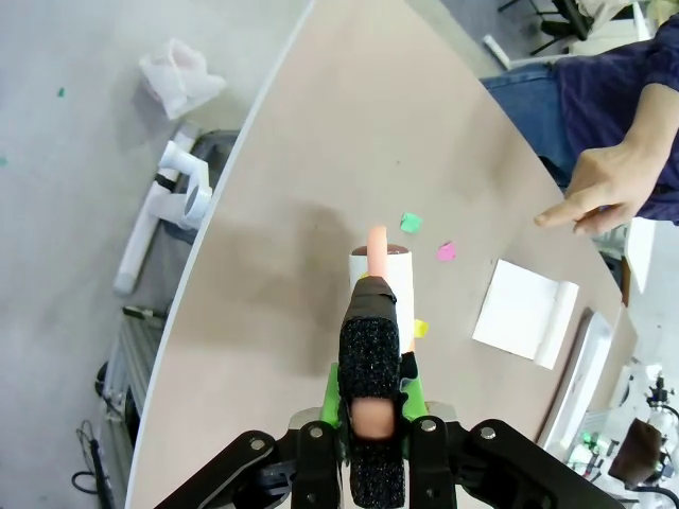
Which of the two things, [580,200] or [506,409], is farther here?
[506,409]

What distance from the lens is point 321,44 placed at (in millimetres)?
259

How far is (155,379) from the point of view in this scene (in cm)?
22.8

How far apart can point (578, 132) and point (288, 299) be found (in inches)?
23.59

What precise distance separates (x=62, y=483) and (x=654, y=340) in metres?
4.288

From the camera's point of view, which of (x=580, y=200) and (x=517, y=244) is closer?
(x=580, y=200)

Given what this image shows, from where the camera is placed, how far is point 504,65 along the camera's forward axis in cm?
184.5

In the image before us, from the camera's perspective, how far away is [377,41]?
28.7 centimetres

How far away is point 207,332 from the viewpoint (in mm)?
246

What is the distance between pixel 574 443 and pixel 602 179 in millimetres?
2027

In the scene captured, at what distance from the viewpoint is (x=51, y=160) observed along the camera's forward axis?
0.786 m

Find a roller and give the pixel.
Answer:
(384, 278)

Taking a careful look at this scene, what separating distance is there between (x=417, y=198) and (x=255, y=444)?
0.937ft

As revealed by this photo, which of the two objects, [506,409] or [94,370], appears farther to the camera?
[94,370]

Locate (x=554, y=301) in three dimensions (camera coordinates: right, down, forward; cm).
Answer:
(26.3, 5.1, 42.0)

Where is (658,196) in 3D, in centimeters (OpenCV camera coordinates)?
(56.7, -11.3, 51.1)

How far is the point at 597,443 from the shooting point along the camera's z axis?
201.6cm

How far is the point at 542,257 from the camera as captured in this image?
52.5 cm
